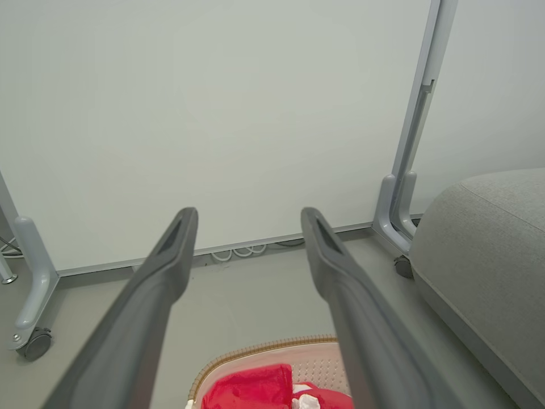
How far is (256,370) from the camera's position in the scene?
1.483 ft

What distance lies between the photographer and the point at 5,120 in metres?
0.488

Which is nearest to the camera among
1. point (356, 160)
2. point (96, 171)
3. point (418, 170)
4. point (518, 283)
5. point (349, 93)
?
point (518, 283)

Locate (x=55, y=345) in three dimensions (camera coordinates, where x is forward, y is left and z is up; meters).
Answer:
(0.585, 0.482, -0.314)

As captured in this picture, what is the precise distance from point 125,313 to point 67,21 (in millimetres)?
613

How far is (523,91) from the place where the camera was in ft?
2.718

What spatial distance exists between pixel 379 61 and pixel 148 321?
749 mm

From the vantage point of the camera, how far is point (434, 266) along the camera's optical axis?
0.608 m

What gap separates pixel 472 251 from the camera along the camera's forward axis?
517mm

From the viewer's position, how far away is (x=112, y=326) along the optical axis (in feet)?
0.194

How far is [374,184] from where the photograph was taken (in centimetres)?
83.9

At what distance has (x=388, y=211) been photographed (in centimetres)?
88.4

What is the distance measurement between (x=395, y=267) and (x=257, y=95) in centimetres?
62.6

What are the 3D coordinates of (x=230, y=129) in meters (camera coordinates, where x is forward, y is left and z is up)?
(0.629, 0.096, 0.173)

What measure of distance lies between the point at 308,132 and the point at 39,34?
0.570m

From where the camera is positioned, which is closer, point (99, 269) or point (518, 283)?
point (518, 283)

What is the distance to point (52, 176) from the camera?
56.3 centimetres

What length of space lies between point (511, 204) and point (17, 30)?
91.0 centimetres

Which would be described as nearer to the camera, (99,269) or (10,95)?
(10,95)

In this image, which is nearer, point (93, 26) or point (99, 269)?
point (93, 26)

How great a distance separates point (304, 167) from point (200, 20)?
406 mm

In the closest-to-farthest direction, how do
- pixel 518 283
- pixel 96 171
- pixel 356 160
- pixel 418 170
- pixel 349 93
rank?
1. pixel 518 283
2. pixel 96 171
3. pixel 349 93
4. pixel 356 160
5. pixel 418 170

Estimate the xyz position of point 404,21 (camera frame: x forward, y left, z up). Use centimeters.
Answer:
(62.3, -30.1, 41.8)
